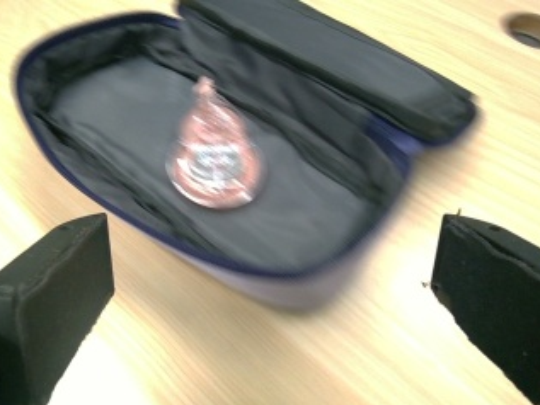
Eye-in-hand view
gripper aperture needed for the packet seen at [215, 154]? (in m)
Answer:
0.053m
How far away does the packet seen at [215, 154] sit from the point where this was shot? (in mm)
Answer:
222mm
